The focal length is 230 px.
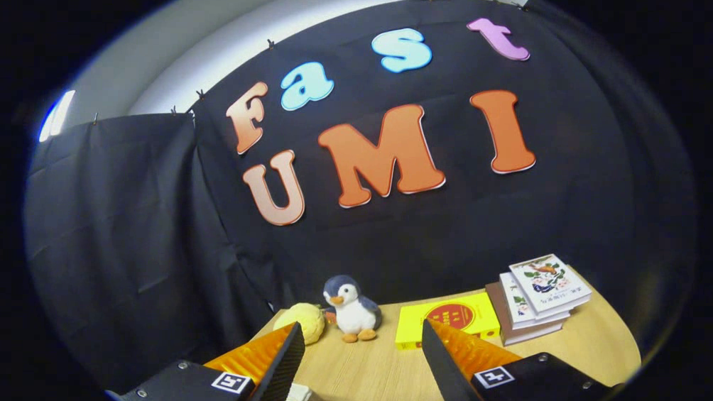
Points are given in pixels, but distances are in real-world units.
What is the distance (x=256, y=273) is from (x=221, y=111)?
95.2 centimetres

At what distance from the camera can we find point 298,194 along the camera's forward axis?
84.6 centimetres

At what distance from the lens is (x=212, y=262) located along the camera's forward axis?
3.031ft

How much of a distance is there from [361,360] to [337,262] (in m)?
0.444

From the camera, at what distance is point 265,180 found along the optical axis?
90.4cm

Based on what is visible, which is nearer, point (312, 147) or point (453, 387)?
point (453, 387)

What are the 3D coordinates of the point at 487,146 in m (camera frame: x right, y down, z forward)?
(0.368, -0.189, 0.576)

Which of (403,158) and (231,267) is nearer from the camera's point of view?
(403,158)

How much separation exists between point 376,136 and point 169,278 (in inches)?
41.64

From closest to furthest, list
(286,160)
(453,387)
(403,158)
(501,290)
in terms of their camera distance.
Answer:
(453,387) < (501,290) < (403,158) < (286,160)

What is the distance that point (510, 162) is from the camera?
1.833ft

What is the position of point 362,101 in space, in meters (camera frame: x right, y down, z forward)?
(0.018, -0.366, 0.689)

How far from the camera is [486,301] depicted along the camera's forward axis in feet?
1.580

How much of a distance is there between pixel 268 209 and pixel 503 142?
895 millimetres

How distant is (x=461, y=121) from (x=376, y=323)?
699mm

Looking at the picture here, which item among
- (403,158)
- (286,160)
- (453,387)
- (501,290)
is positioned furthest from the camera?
(286,160)

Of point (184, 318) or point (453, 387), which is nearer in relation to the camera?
point (453, 387)

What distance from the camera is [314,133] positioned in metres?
0.773

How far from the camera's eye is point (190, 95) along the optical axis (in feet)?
3.537

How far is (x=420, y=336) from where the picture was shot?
440mm

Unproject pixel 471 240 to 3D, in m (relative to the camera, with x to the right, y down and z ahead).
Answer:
(0.346, 0.128, 0.633)

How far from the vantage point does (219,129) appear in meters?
0.973

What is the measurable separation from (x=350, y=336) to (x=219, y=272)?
29.59 inches
